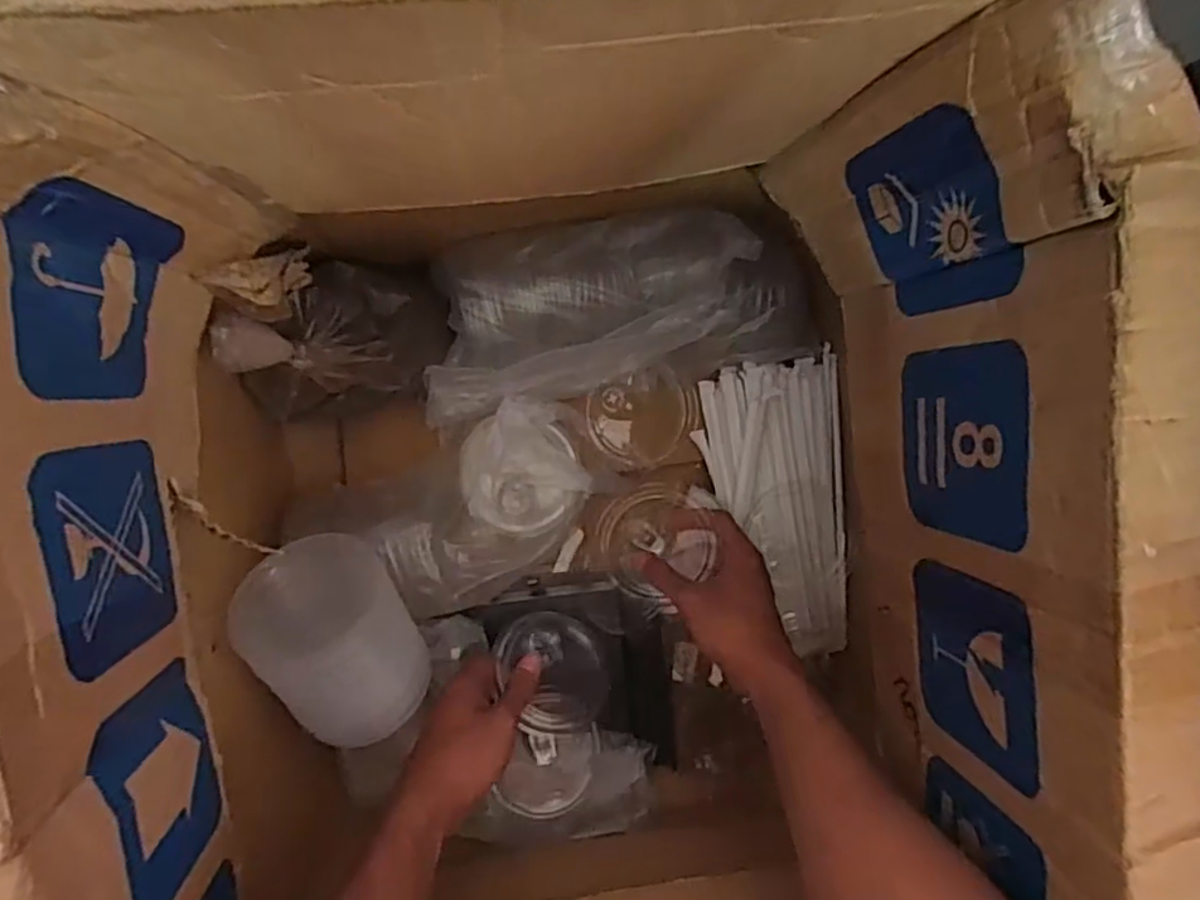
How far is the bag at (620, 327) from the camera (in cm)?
53.2
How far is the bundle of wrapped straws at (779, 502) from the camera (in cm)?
58.6
